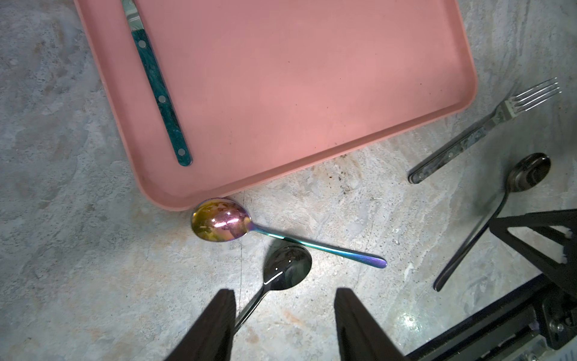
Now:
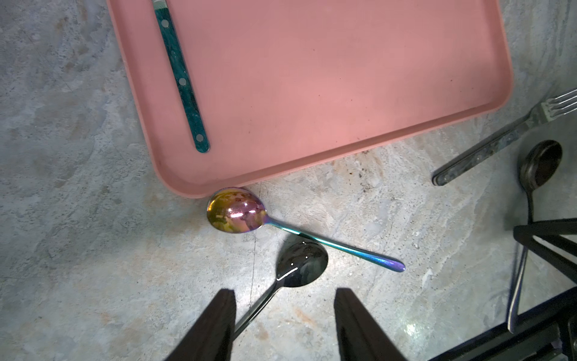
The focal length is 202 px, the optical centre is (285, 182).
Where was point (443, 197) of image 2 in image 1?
[419, 194]
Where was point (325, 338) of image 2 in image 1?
[314, 337]
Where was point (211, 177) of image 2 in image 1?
[194, 189]
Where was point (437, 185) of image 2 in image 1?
[413, 183]
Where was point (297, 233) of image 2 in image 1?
[282, 237]
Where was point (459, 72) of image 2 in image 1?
[428, 75]
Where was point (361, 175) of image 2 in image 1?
[340, 178]
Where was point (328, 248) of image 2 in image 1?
[312, 250]
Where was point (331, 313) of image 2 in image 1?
[319, 312]
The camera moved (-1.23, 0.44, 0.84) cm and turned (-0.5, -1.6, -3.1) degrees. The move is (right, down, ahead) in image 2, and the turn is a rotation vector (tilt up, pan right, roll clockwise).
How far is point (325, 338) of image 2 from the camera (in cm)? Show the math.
In image 1: (314, 337)
Lens distortion: small, but non-square pixels can throw off triangulation
Depth ≈ 20.4 cm
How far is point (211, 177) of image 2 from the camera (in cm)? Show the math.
In image 1: (194, 189)
Lens distortion: small
Corrected for the turn = (194, 189) rotated by (0.5, 1.6, 3.1) degrees = (201, 182)
Disparity in x = 201 − 211 = -10 px
Pixels from centre = 201 − 285 = -84 px
Depth = (focal length × move right − pixels from centre × move ahead) ÷ disparity = (202 × (-1.23) − (-84) × 0.84) ÷ (-10) = (-248.46 − (-70.56)) ÷ (-10) = -177.9 ÷ (-10) = 17.8 cm
